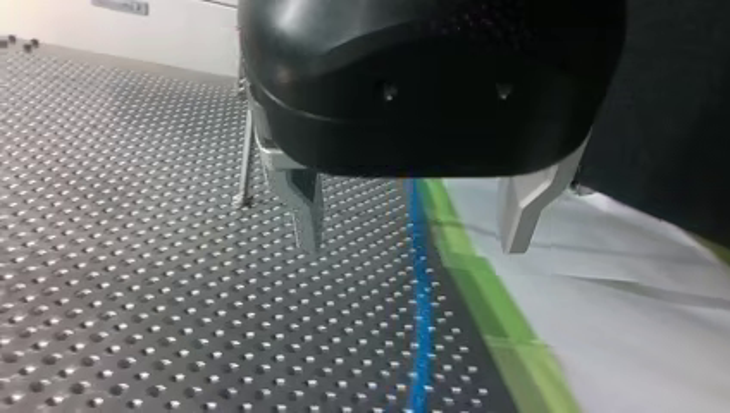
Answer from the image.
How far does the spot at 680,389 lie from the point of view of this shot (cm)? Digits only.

42.5

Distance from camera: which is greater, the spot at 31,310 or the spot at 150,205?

spot at 150,205

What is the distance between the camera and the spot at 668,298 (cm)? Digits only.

55.9

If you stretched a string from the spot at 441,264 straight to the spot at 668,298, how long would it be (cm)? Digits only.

25.9

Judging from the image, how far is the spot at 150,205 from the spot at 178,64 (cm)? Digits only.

87.0

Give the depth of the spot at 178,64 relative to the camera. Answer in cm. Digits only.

122.1

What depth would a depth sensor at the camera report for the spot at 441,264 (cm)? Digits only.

50.1

